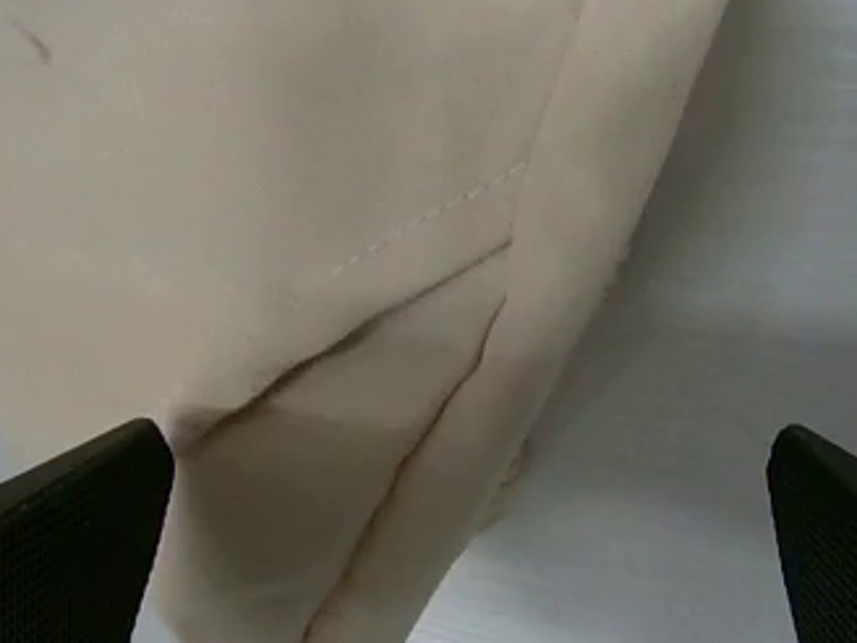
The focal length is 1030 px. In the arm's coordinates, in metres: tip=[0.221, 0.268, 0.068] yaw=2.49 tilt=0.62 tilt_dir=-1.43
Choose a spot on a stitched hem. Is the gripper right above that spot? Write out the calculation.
Stitched hem: at (432, 254)
Going straight down, the gripper lands at: (504, 412)
Offset right in the picture ~ -0.016 m
Offset up in the picture ~ 0.022 m
Picture right, in the arm's axes = (cos(yaw), sin(yaw)) = (cos(2.49), sin(2.49)) = (-0.795, 0.606)
Picture up, in the arm's axes = (-sin(yaw), cos(yaw)) = (-0.606, -0.795)
Move = offset right * picture right + offset up * picture up = -0.016 * (-0.795, 0.606) + 0.022 * (-0.606, -0.795) = (-0.001, -0.027) m
Target = tip + move = (0.221, 0.268) + (-0.001, -0.027) = (0.220, 0.241) m
Distance to move = sqrt((-0.001)**2 + (-0.027)**2) = 0.027 m
Lined up (within 0.02 m)? 0.027 >= 0.02, so no
